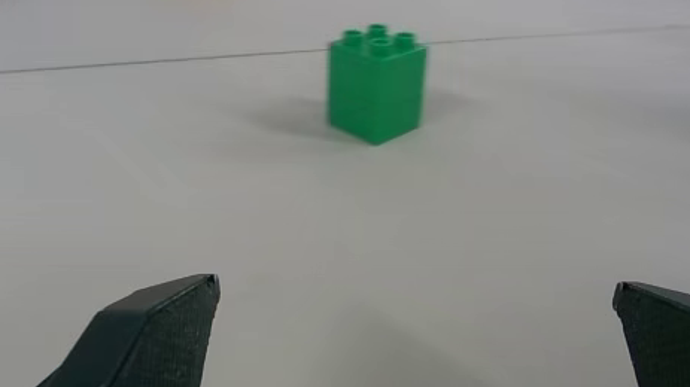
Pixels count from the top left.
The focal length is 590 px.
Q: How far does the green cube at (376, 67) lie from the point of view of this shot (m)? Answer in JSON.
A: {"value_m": 0.239}
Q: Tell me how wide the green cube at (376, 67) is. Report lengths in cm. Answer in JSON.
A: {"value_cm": 4.1}
